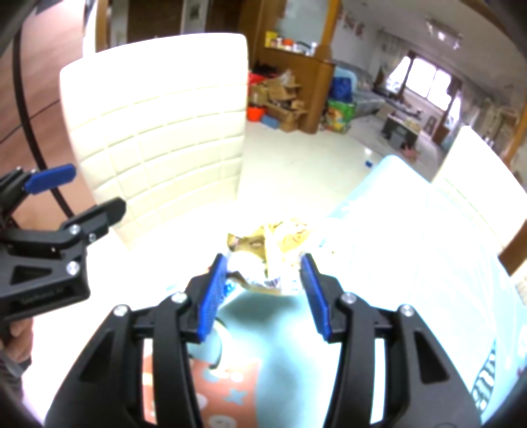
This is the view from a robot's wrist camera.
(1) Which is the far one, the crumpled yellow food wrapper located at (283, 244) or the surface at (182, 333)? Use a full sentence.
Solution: Out of the crumpled yellow food wrapper located at (283, 244) and the surface at (182, 333), the one further from the camera is the crumpled yellow food wrapper located at (283, 244).
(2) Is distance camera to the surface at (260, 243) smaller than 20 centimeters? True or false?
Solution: True.
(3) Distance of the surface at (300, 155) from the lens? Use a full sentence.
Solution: The surface at (300, 155) lies at roughly 181.0 centimeters from the camera.
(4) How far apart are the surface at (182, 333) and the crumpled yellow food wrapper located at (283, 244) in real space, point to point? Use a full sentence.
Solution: In the real scene, the surface at (182, 333) and the crumpled yellow food wrapper located at (283, 244) are separated by 6.9 centimeters, point to point.
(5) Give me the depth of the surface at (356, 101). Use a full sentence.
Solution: From the viewpoint of this photo, the surface at (356, 101) is 249.1 centimeters away.
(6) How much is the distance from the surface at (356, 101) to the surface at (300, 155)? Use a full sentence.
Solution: From the surface at (356, 101) to the surface at (300, 155) it is 167.7 centimeters.
